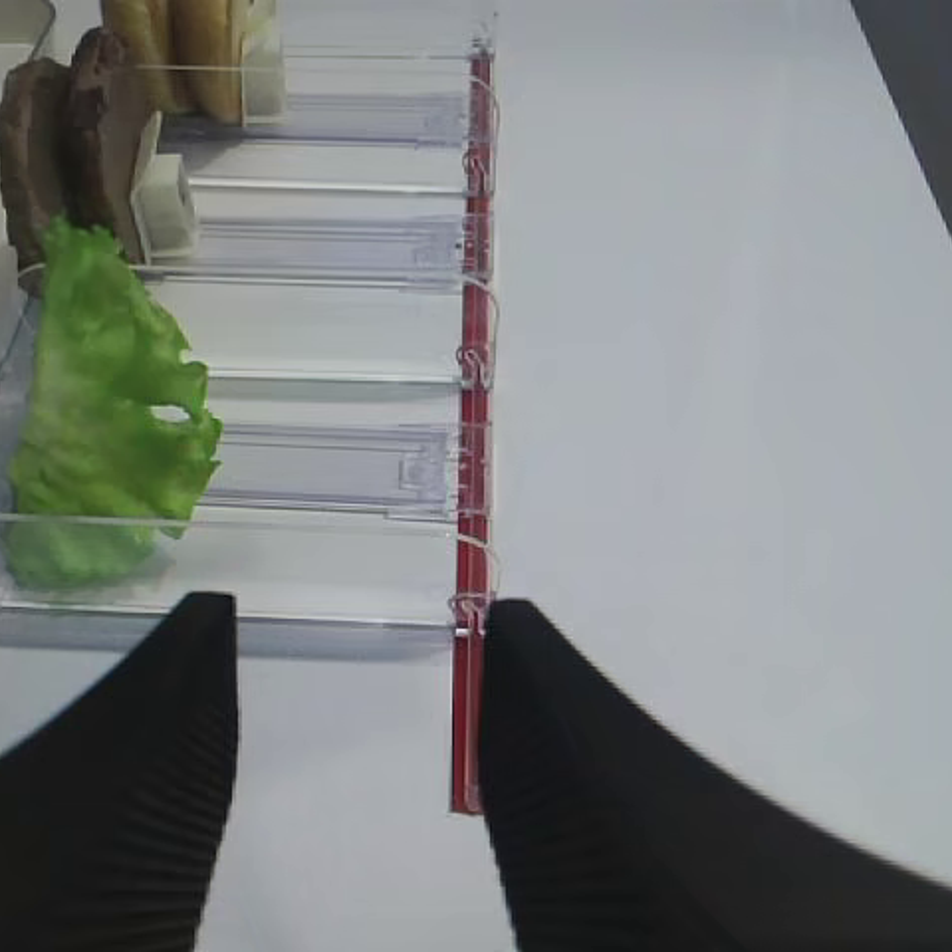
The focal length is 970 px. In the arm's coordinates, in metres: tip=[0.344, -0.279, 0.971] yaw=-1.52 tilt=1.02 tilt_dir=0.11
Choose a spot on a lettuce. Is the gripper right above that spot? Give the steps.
Lettuce: pixel (96, 455)
Going straight down, the gripper lands at: (426, 922)
Gap right in the image ≈ -0.097 m
Gap up in the image ≈ 0.125 m
Image right, in the arm's axes = (cos(yaw), sin(yaw)) = (cos(-1.52), sin(-1.52)) = (0.051, -0.999)
Image up, in the arm's axes = (-sin(yaw), cos(yaw)) = (0.999, 0.051)
Move = gap right × image right + gap up × image up = -0.097 × (0.051, -0.999) + 0.125 × (0.999, 0.051) = (0.120, 0.103) m
Target = tip + move = (0.344, -0.279) + (0.120, 0.103) = (0.464, -0.176) m
Distance to move = √(0.120² + 0.103²) = 0.158 m
Lined up (within 0.02 m)? 0.158 ≥ 0.02, so no
